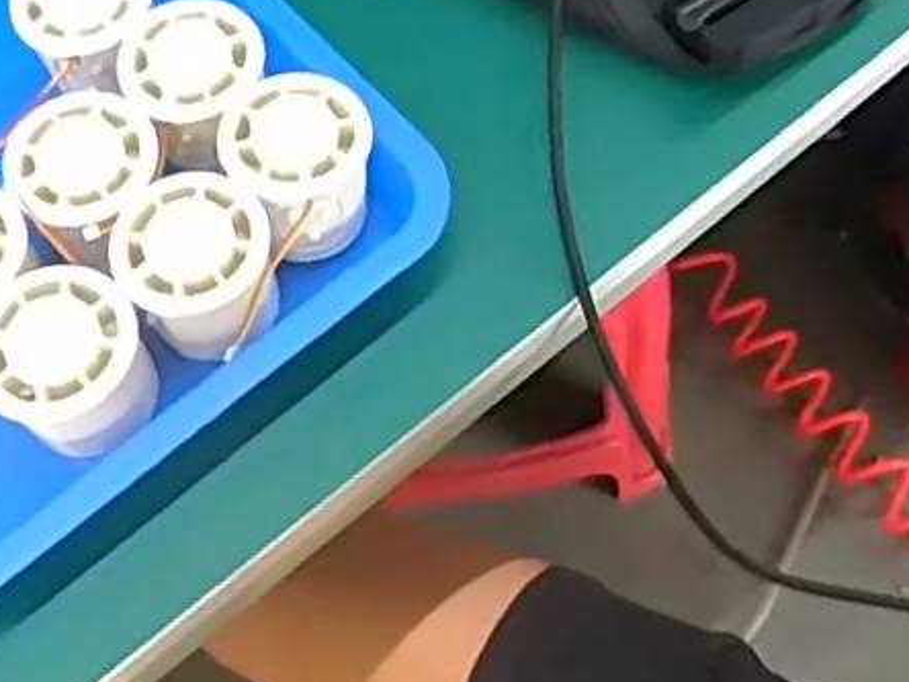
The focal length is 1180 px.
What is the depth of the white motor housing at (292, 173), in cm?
47.5
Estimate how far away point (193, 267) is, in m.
0.431
